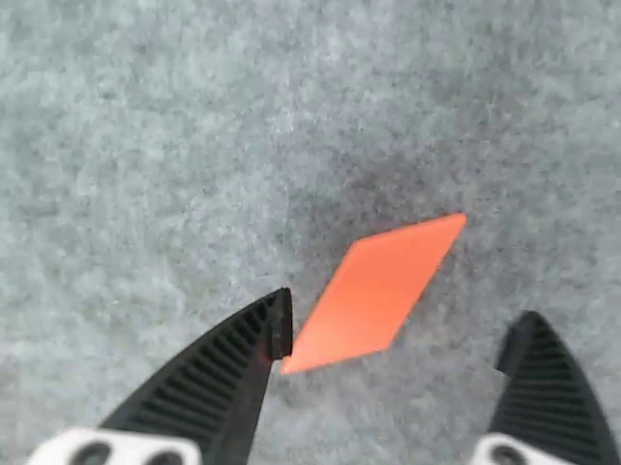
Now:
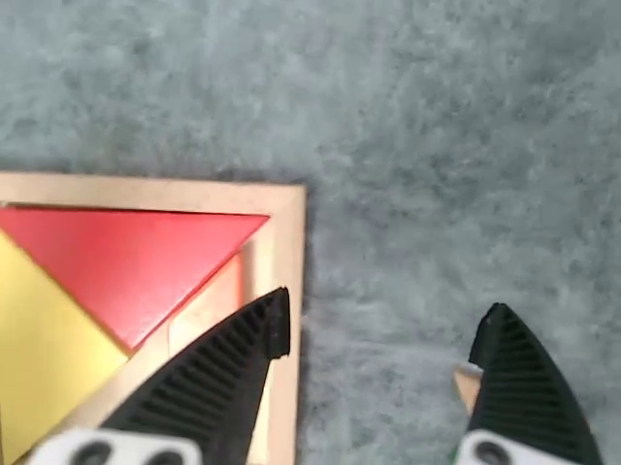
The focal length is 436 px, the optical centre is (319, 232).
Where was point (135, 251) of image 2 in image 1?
out of view
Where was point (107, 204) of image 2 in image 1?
out of view
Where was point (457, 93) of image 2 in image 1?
[90, 238]
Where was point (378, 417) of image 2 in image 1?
out of view
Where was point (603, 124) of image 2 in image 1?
[239, 245]
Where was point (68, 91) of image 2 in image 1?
out of view
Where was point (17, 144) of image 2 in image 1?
out of view
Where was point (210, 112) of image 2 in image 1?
out of view
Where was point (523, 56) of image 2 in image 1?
[144, 194]
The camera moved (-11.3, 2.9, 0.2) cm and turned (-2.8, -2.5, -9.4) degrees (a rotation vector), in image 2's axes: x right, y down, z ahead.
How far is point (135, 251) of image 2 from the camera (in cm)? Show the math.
Same point in image 1: out of view, so can't triangulate
Depth ≈ 15.1 cm
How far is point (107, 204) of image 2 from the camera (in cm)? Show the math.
Same point in image 1: out of view, so can't triangulate
Depth ≈ 14.9 cm
